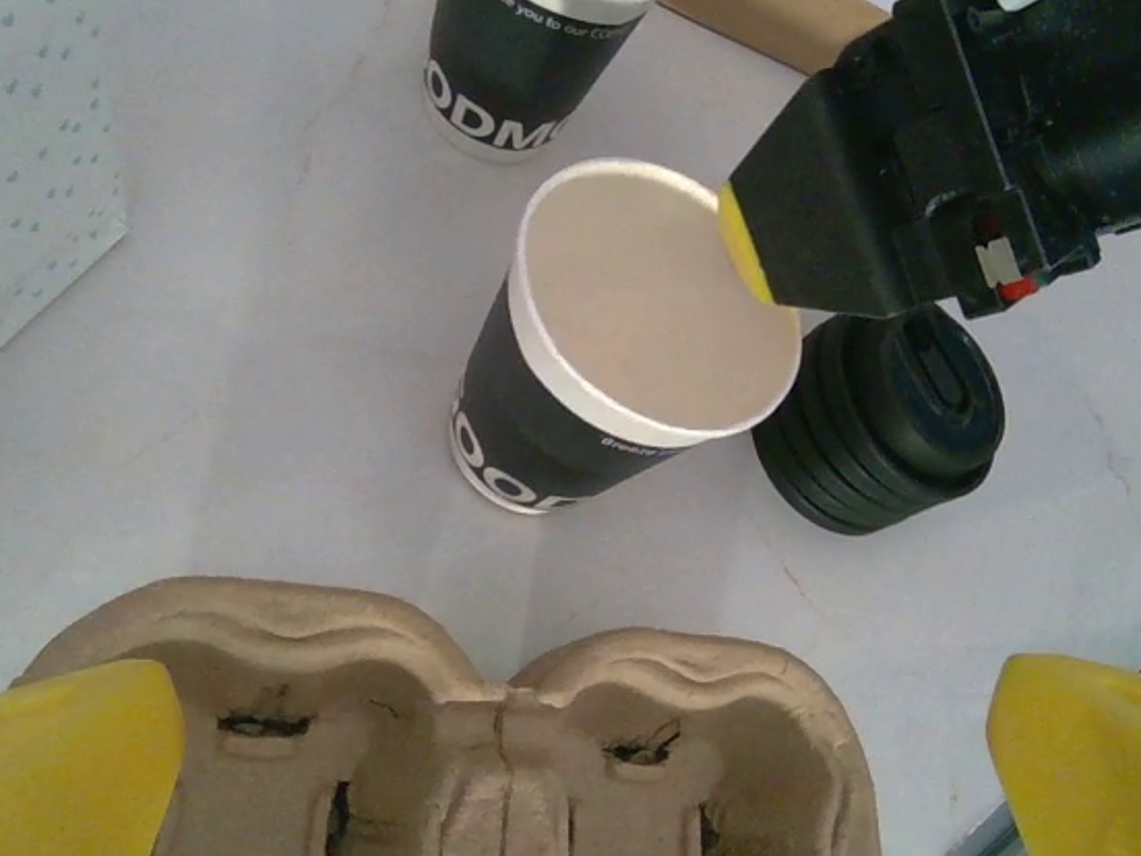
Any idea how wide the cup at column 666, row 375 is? around 9.3 centimeters
